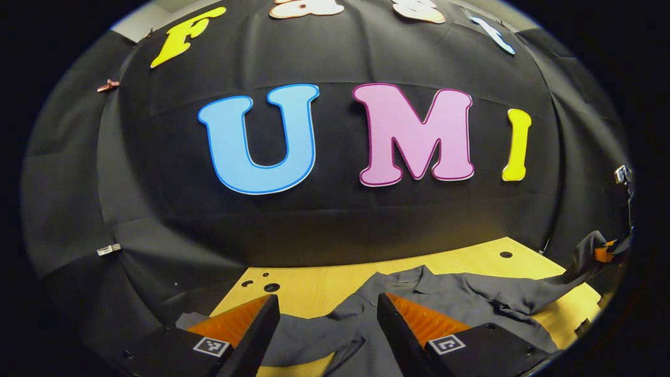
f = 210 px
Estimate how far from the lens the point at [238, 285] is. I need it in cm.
56.0 centimeters
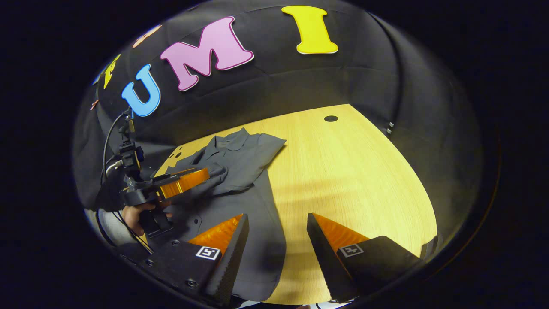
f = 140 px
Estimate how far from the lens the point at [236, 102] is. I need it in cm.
54.8 centimeters
